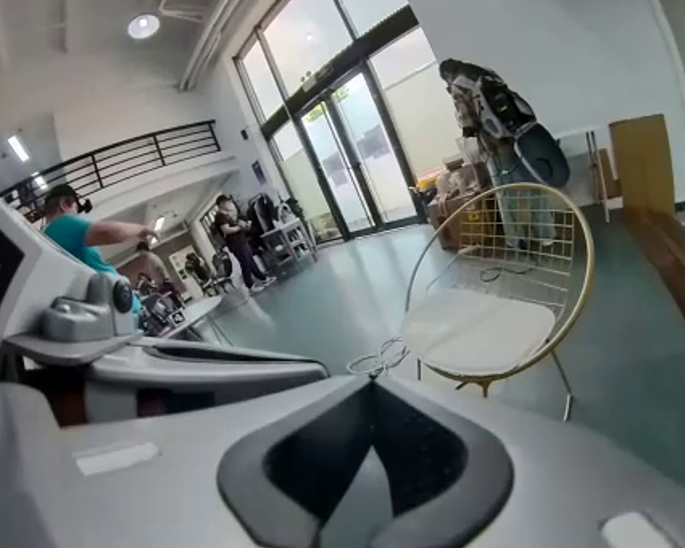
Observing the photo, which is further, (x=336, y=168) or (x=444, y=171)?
(x=336, y=168)

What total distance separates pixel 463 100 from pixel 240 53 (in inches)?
198.26

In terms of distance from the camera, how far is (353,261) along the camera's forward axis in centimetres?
309.6

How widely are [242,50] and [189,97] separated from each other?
67.25 inches

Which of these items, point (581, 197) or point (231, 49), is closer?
point (581, 197)

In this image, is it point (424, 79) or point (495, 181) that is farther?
point (424, 79)

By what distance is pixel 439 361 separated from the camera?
486 millimetres

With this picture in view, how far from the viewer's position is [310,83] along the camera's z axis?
125.92 inches

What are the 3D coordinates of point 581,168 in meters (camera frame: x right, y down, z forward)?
(2.037, -0.900, 1.410)

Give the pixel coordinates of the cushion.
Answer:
(474, 324)

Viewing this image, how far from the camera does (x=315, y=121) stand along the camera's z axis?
11.716 feet

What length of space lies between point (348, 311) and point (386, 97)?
9.071ft

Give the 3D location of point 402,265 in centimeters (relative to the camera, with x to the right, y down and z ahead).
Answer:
(57.7, -8.4, 231.2)

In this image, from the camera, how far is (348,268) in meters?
2.94

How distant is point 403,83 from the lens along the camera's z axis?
2473 mm

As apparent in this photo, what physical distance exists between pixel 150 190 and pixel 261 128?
8.007 feet

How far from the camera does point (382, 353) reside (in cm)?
130.3

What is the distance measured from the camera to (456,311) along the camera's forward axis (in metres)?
0.62
